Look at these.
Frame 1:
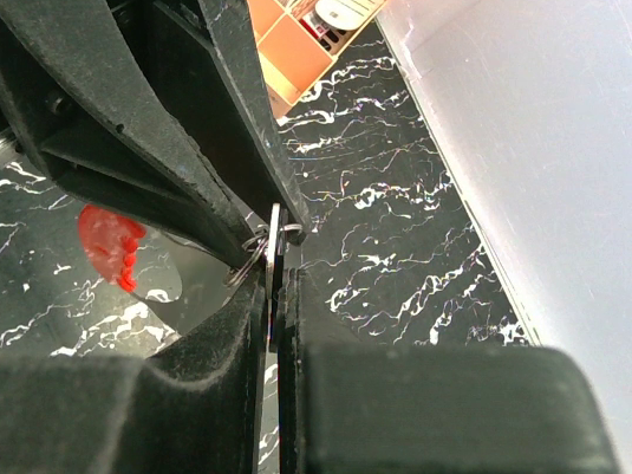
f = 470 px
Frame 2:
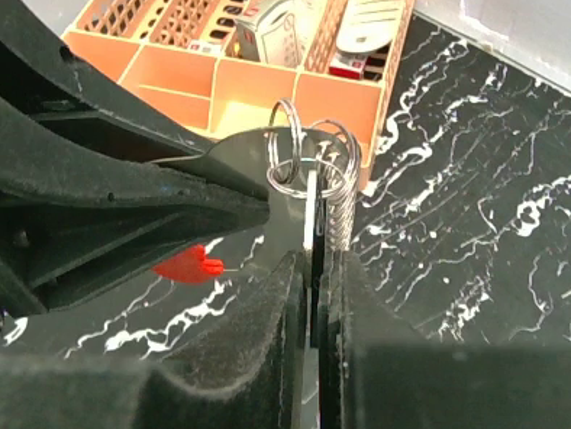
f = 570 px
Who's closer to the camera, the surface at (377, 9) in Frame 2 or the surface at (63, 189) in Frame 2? Looks like the surface at (63, 189) in Frame 2.
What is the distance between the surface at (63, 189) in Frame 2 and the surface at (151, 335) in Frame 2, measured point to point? Roughly 38.7 centimetres.
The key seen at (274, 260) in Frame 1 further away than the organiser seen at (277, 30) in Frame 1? no
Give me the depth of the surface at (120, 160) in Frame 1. Maybe 13.7 centimetres.
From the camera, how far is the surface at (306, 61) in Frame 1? 59.2 centimetres.
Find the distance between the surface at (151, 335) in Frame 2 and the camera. I'd say 50.7 centimetres.
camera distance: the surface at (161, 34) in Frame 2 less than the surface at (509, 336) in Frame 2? no
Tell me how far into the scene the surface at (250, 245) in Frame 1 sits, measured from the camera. I'd estimate 14.6 centimetres.
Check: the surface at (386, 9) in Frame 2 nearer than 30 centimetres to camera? no
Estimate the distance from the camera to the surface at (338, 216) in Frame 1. Somewhere near 62.8 centimetres.
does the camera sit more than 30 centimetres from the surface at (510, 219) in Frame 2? yes
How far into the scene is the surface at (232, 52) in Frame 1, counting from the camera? 12.6 centimetres or so.
